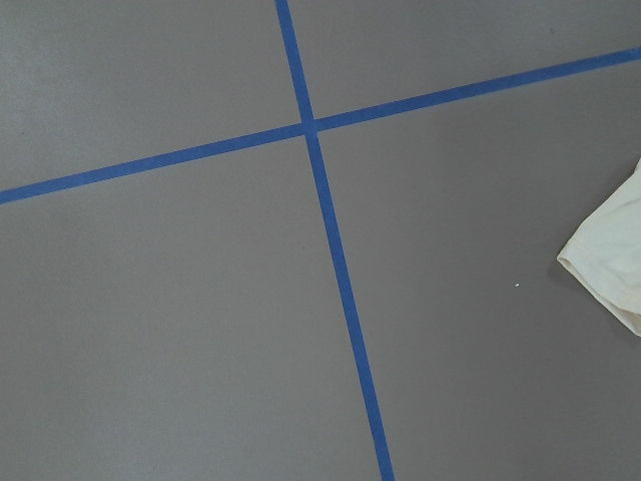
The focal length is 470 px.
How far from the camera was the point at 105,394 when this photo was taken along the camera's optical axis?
371mm

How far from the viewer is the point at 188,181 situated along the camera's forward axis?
37.2 cm

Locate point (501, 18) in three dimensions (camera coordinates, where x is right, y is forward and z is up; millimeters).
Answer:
(143, 370, 179)

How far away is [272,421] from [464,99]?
296 millimetres

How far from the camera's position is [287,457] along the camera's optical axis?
14.50 inches

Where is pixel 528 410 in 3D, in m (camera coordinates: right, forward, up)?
(0.163, 0.365, -0.131)

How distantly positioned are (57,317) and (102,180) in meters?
0.12

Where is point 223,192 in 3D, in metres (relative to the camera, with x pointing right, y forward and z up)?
(-0.077, 0.371, 0.040)

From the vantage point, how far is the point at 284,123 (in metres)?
0.37

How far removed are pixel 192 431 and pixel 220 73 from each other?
286 millimetres

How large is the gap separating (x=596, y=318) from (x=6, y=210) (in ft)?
1.56

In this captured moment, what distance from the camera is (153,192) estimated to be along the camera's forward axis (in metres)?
0.37

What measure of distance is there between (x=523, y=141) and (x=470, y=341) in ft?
0.53

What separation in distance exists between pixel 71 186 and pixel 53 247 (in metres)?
0.05

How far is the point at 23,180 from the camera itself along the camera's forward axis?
0.37 metres

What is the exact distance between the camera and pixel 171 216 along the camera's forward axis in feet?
1.22

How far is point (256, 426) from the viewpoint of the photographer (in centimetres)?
36.9

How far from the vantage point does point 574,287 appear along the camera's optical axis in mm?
366
